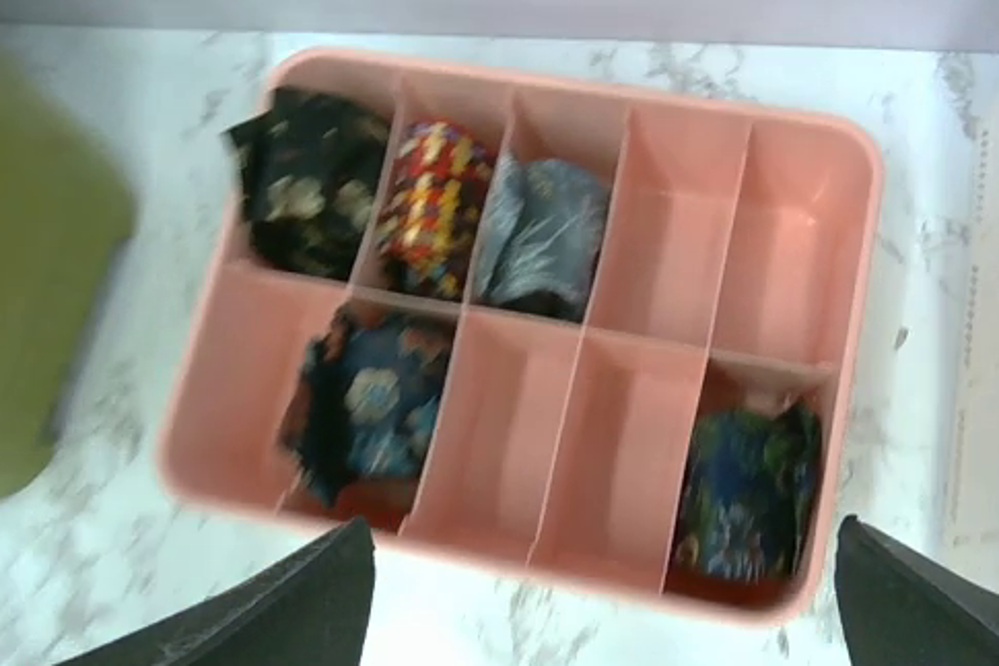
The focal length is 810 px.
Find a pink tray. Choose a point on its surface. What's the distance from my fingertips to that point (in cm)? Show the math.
Where the fingertips would meet: at (603, 543), depth: about 14.9 cm
Pink tray: at (524, 460), depth: about 43.8 cm
Forward = object depth - fingertip depth = 43.8 - 14.9 = 28.9 cm
Right of the fingertips: about -4.7 cm
Down from the fingertips: about -0.4 cm
Distance = sqrt(forward^2 + right^2 + down^2) = sqrt(28.9^2 + (-4.7)^2 + (-0.4)^2) = 29.3 cm
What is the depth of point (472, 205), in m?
0.39
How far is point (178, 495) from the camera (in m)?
0.36
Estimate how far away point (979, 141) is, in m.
0.46
